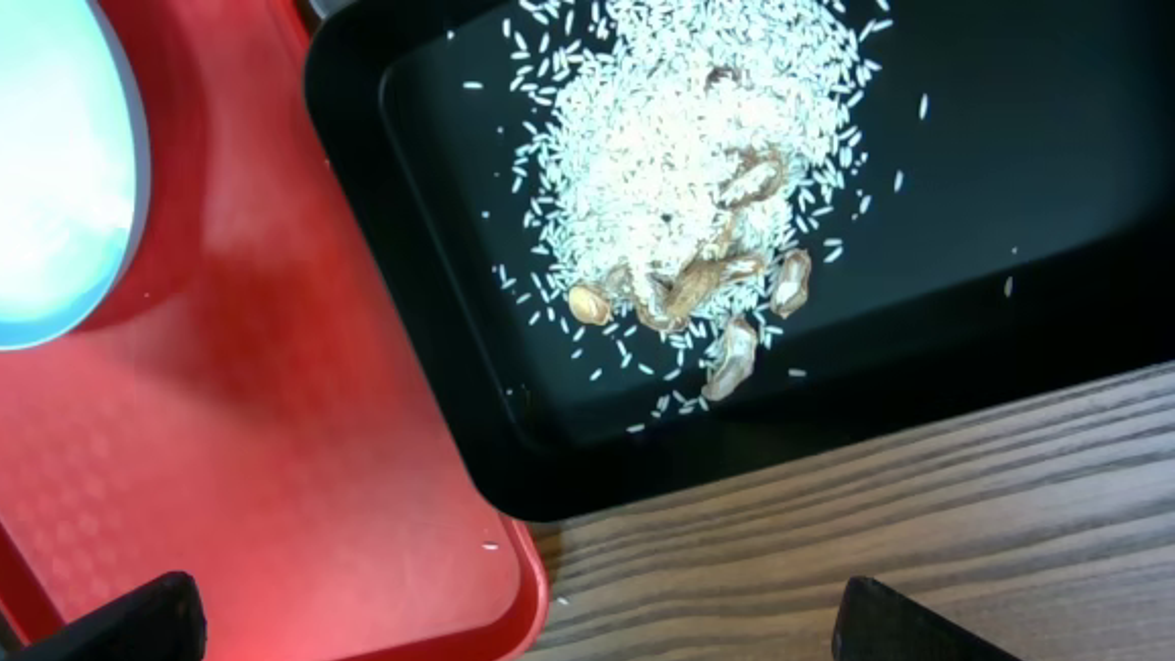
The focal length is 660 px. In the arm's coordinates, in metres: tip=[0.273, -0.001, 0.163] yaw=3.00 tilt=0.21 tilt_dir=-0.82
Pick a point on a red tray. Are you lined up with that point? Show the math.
Red tray: at (210, 440)
Spot straight below the gripper: (594, 329)
Gap right in the picture: about -0.178 m
Gap up in the picture: about -0.063 m
Picture right, in the arm's axes = (cos(yaw), sin(yaw)) = (cos(3.00), sin(3.00)) = (-0.990, 0.141)
Picture up, in the arm's axes = (-sin(yaw), cos(yaw)) = (-0.141, -0.990)
Move = gap right * picture right + gap up * picture up = -0.178 * (-0.990, 0.141) + (-0.063) * (-0.141, -0.990) = (0.185, 0.037) m
New position = tip + move = (0.273, -0.001) + (0.185, 0.037) = (0.458, 0.036) m
Distance to move = sqrt(0.185^2 + 0.037^2) = 0.189 m
Lined up (within 0.02 m)? 0.189 >= 0.02, so no
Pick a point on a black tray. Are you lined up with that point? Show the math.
Black tray: at (1037, 159)
Spot straight below the gripper: (594, 329)
Gap right in the picture: about 0.141 m
Gap up in the picture: about 0.065 m
Picture right, in the arm's axes = (cos(yaw), sin(yaw)) = (cos(3.00), sin(3.00)) = (-0.990, 0.141)
Picture up, in the arm's axes = (-sin(yaw), cos(yaw)) = (-0.141, -0.990)
Move = gap right * picture right + gap up * picture up = 0.141 * (-0.990, 0.141) + 0.065 * (-0.141, -0.990) = (-0.149, -0.044) m
New position = tip + move = (0.273, -0.001) + (-0.149, -0.044) = (0.124, -0.045) m
Distance to move = sqrt((-0.149)^2 + (-0.044)^2) = 0.155 m
Lined up (within 0.02 m)? 0.155 >= 0.02, so no
